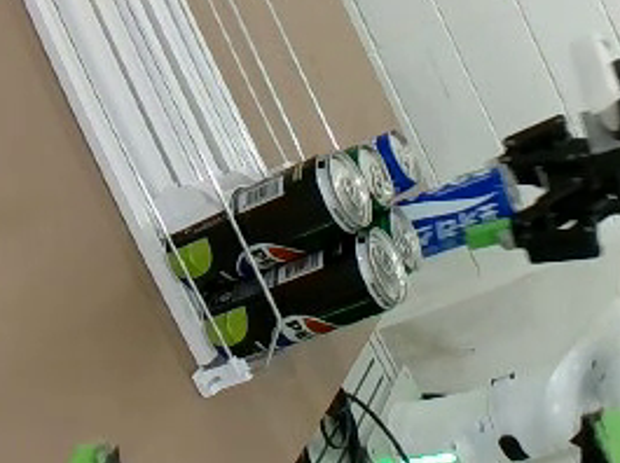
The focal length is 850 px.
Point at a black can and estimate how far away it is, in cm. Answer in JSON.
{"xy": [295, 213], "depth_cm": 52.6}
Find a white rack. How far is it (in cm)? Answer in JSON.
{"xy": [143, 85], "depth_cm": 61.9}
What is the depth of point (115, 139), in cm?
56.3
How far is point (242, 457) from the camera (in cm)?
57.3
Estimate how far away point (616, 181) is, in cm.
61.8
